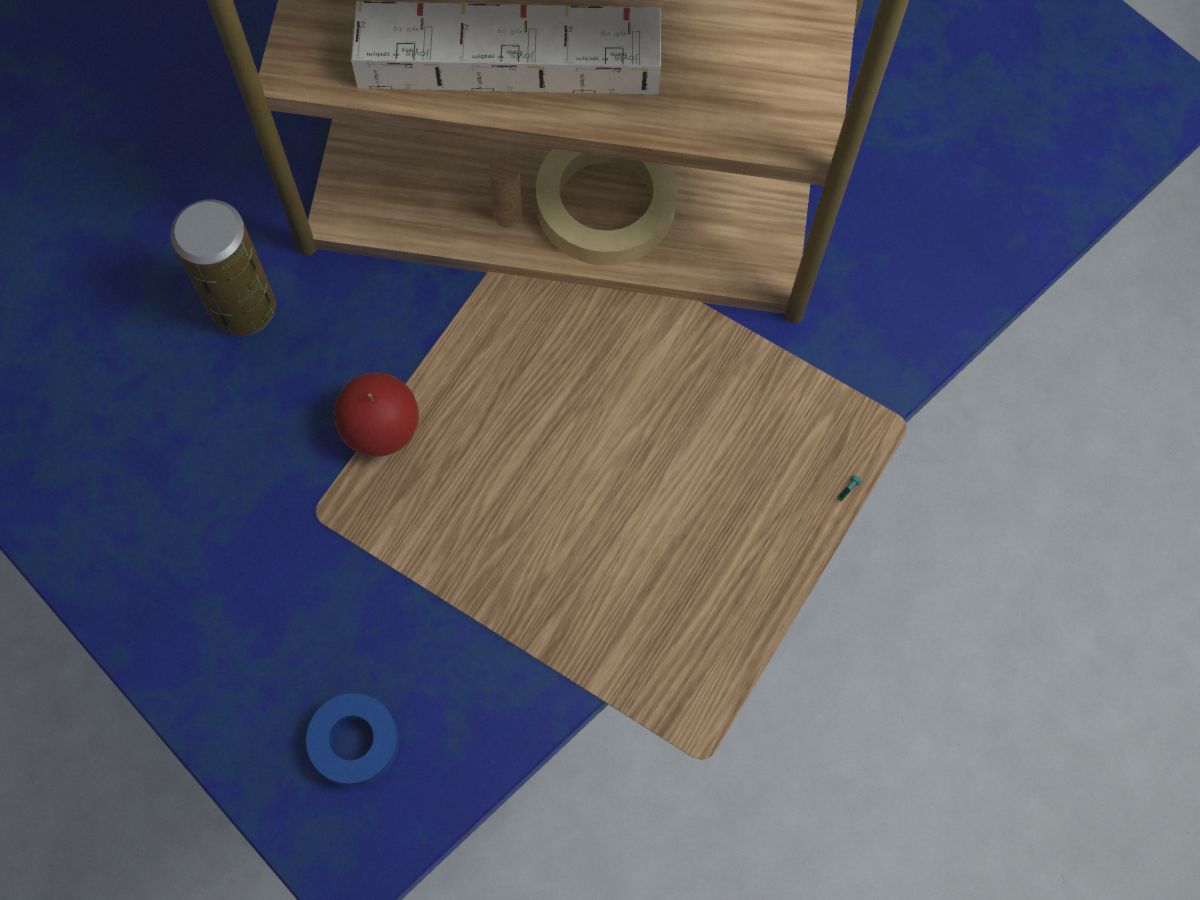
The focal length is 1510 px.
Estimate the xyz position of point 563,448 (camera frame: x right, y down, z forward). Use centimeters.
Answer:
(-2.9, -0.1, 118.3)

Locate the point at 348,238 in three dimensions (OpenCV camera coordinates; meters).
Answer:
(-0.204, -0.171, 1.226)

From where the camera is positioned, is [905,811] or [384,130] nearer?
[384,130]

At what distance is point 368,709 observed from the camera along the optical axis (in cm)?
109.3

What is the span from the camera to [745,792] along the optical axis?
178.2 centimetres

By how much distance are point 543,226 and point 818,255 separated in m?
0.237

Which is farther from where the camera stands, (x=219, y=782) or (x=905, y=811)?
(x=905, y=811)

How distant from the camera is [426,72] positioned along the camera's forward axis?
1016mm

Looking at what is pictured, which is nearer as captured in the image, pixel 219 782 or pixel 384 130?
pixel 219 782

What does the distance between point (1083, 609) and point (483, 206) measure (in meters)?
1.013

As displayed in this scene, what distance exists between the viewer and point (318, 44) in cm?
104.7

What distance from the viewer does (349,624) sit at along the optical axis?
1134 mm

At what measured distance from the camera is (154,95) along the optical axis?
1288 mm

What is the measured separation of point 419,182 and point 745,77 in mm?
322

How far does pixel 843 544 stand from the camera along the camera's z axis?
188.8cm

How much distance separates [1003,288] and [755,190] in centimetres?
21.8

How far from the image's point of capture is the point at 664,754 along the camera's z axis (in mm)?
1795
